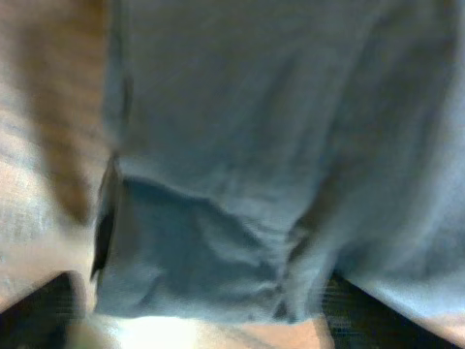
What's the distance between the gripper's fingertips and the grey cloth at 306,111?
61 millimetres.
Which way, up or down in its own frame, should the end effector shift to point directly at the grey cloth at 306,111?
Up.
